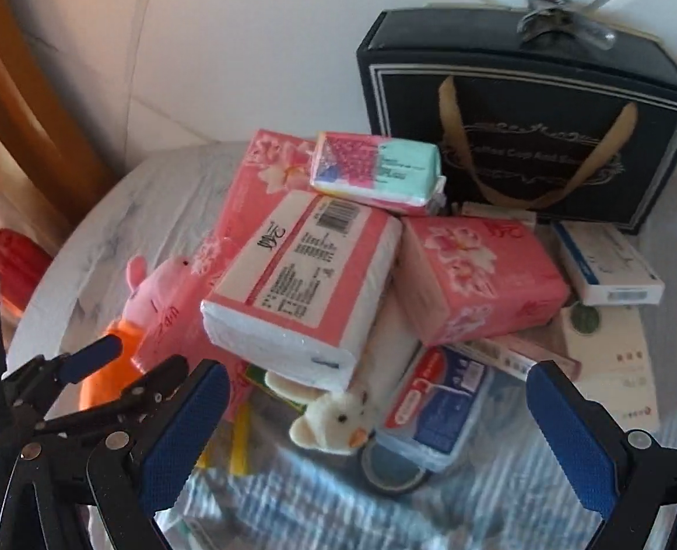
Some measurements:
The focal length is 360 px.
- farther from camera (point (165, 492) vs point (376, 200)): Point (376, 200)
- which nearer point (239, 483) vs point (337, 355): Point (337, 355)
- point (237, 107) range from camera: 447 mm
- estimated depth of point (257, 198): 287 mm
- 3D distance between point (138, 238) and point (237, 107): 227 mm
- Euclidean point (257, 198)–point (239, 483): 240 mm
